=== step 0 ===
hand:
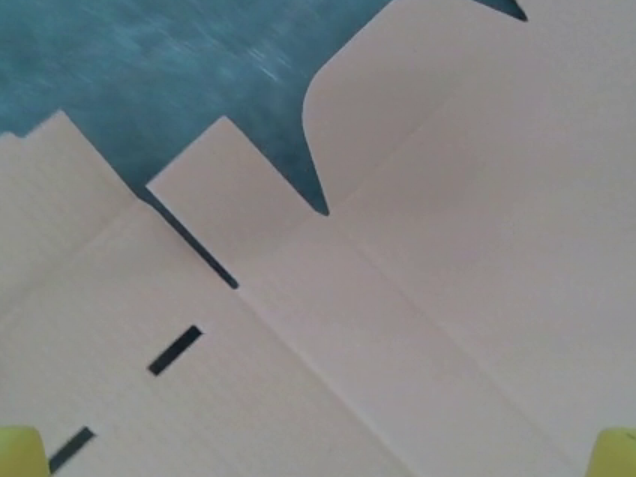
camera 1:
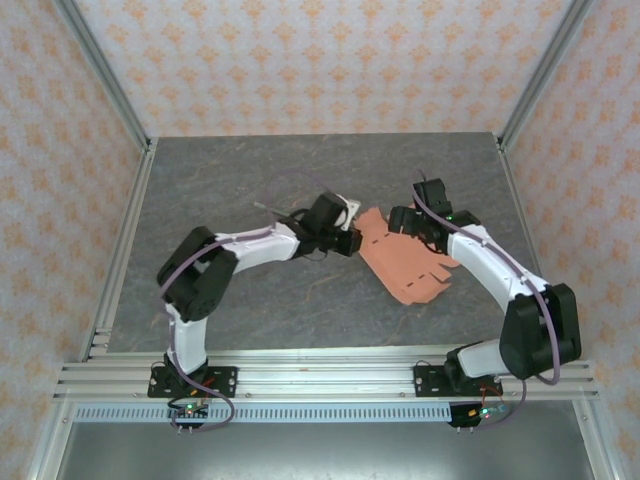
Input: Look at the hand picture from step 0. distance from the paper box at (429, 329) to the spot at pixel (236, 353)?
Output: 6.9 centimeters
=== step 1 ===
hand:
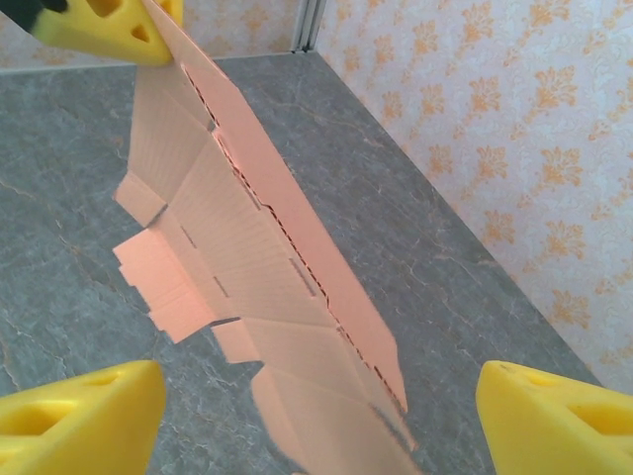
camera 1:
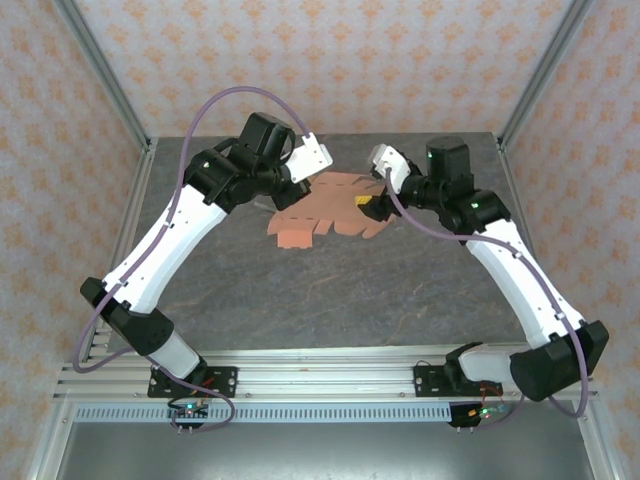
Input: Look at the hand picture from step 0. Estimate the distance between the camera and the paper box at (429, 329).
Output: 20.8 centimeters
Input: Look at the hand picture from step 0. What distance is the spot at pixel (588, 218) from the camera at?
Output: 20.8 centimeters
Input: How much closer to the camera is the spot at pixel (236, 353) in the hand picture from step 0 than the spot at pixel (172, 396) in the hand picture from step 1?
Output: 16.0 centimeters
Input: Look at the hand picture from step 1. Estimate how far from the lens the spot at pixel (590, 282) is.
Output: 48.0 centimeters
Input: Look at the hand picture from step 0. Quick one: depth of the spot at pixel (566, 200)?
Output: 21.0 centimeters
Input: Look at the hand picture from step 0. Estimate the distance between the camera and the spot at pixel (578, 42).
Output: 21.9 centimeters
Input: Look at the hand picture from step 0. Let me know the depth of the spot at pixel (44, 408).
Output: 19.1 centimeters
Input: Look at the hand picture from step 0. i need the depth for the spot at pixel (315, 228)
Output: 21.7 centimeters
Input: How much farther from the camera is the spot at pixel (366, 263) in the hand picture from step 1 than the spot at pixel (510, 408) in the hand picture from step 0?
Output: 31.4 centimeters
